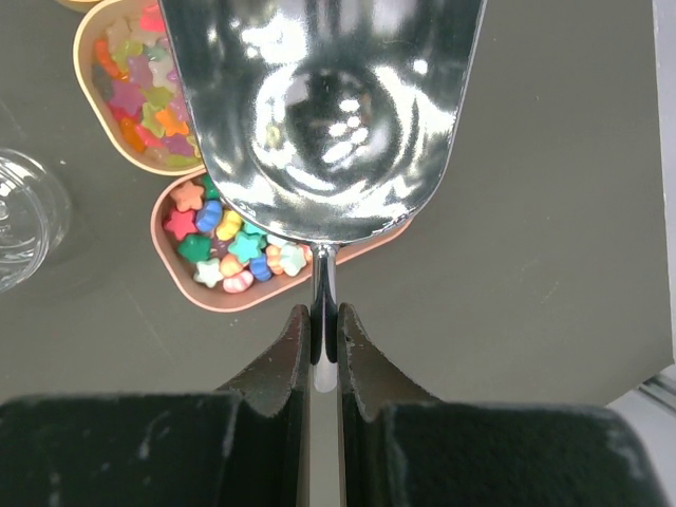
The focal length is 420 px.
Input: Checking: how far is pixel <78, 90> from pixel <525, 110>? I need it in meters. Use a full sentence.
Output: As the crow flies, pixel <78, 90> to pixel <525, 110> is 0.352 meters.
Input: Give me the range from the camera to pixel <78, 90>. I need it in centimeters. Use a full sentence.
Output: The estimated depth of pixel <78, 90> from the camera is 26.7 centimeters.
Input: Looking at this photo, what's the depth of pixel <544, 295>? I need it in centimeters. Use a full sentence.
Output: The camera is separated from pixel <544, 295> by 44.1 centimeters.
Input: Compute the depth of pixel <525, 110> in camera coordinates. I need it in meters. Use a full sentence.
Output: Along the camera's viewing axis, pixel <525, 110> is 0.367 meters out.
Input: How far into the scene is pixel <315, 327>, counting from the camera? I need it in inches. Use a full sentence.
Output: From the viewpoint of this photo, pixel <315, 327> is 4.8 inches away.
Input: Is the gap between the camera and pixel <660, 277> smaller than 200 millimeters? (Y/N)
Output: N
